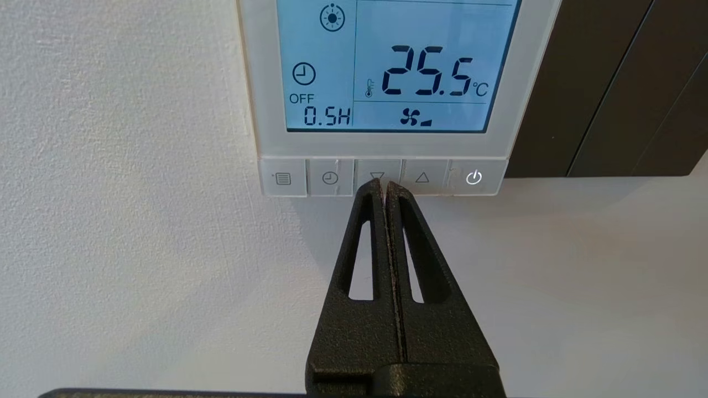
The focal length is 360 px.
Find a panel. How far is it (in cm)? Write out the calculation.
Position in the image: (381, 145)
Edges: (249, 98), (529, 98)
Size in pixels = 529 - 249 = 280 px
True size ~ 8.1 cm
Distance = focal length * true size / size in pixels = 360 * 8.1 / 280 = 10.4 cm
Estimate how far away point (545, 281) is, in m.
0.182
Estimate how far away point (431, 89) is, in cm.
10.3
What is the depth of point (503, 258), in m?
0.170
